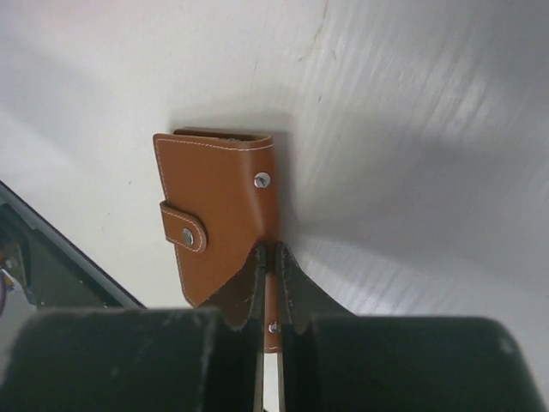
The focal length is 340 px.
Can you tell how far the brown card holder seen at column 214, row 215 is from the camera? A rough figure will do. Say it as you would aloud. Sixteen centimetres
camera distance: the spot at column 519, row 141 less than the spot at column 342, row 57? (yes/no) Yes
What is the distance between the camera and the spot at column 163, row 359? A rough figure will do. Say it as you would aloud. Three centimetres
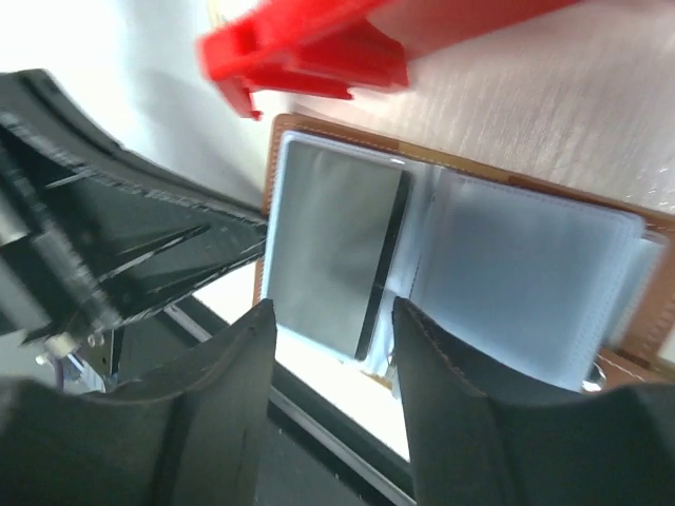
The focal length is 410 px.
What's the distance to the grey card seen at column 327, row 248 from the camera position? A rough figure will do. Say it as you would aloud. Eighteen centimetres
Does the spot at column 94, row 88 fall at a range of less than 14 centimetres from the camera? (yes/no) No
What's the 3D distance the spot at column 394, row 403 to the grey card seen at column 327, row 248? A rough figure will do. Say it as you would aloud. Eight centimetres
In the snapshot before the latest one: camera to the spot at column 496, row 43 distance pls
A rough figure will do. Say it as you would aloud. Ten centimetres
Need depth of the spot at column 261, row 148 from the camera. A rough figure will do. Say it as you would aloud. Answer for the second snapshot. Twenty centimetres
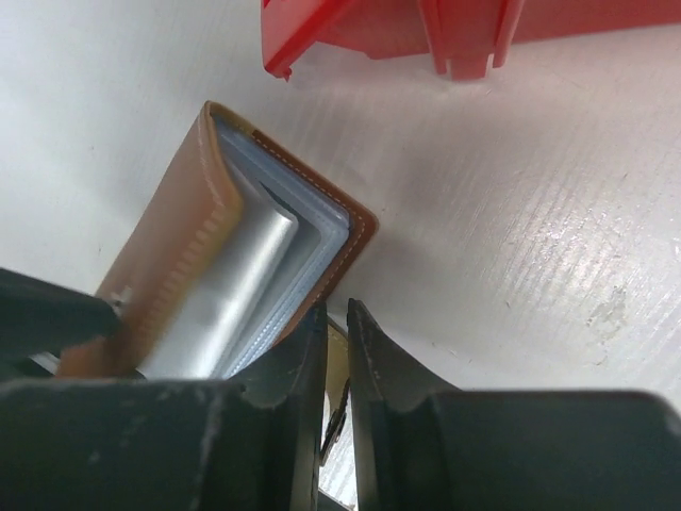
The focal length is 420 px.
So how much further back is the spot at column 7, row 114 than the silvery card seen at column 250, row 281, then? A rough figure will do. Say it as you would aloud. Seven centimetres
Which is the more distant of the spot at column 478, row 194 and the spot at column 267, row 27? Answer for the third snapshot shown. The spot at column 478, row 194
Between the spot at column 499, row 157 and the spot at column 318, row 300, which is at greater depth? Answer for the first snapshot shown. The spot at column 499, row 157
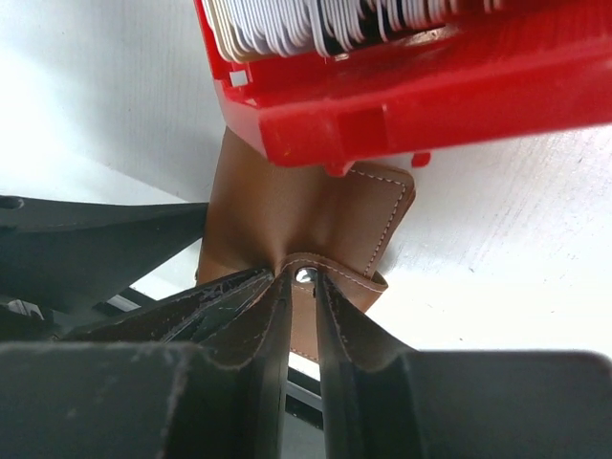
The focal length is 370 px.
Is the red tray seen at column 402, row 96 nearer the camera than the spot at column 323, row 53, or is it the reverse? The red tray seen at column 402, row 96
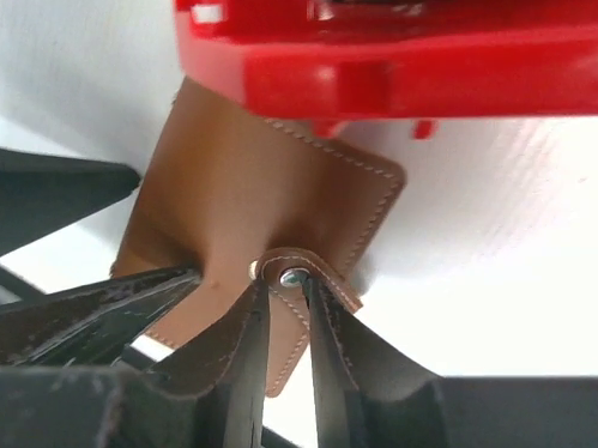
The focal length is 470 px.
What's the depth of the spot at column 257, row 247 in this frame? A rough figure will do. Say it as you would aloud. Fifteen centimetres
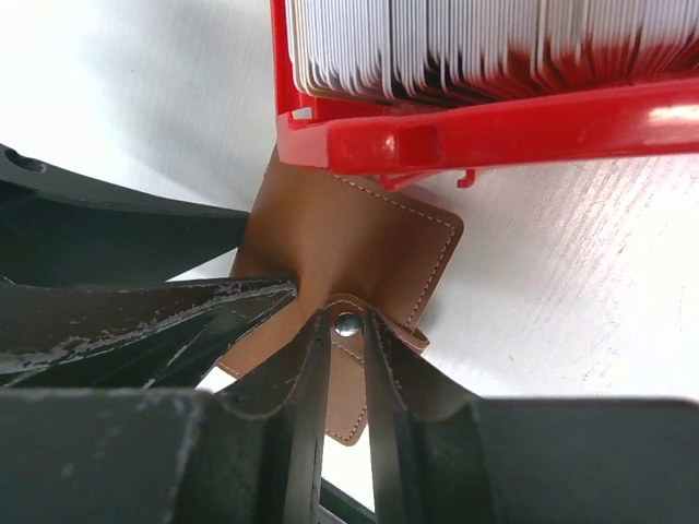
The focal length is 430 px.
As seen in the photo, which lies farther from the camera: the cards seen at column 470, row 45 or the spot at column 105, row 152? The spot at column 105, row 152
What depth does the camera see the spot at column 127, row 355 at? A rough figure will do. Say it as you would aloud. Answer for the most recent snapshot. Twelve centimetres
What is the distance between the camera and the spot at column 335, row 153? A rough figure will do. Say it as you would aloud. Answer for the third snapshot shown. Fifteen centimetres
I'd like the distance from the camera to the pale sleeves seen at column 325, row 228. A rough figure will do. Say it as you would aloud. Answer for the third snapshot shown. Fourteen centimetres
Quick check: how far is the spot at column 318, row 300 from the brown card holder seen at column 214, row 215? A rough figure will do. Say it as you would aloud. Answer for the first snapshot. Nine centimetres
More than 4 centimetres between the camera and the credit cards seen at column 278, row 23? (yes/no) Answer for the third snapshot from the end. Yes
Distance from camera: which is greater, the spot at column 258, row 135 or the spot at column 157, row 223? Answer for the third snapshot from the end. The spot at column 157, row 223
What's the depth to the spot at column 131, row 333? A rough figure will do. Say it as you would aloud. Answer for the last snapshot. Ten centimetres
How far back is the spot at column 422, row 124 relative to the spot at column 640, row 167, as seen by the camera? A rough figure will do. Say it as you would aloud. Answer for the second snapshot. Three centimetres
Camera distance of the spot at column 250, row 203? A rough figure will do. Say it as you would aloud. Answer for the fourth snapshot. Fifteen centimetres
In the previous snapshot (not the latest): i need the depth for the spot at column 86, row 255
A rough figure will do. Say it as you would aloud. Twenty centimetres
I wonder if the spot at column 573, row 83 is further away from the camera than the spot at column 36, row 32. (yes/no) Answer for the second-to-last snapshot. No
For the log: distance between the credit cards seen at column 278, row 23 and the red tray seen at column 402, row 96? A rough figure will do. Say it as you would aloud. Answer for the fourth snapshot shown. Four centimetres
